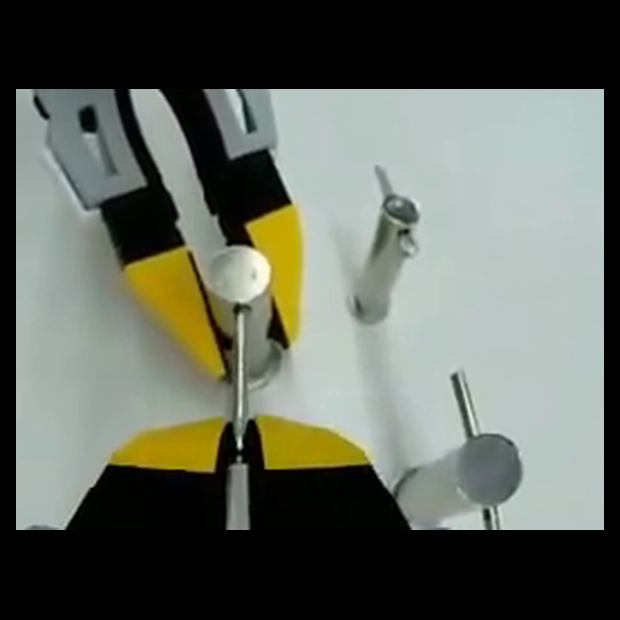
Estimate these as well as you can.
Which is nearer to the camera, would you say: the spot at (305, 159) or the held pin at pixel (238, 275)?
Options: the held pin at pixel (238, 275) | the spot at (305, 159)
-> the held pin at pixel (238, 275)
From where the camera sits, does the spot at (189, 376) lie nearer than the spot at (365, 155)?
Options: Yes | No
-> Yes
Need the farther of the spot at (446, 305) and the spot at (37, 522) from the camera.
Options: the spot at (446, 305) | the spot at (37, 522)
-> the spot at (446, 305)
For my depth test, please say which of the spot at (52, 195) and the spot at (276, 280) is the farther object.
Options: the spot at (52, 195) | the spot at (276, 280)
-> the spot at (52, 195)
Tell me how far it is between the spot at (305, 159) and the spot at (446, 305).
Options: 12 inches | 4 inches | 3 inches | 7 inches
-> 4 inches
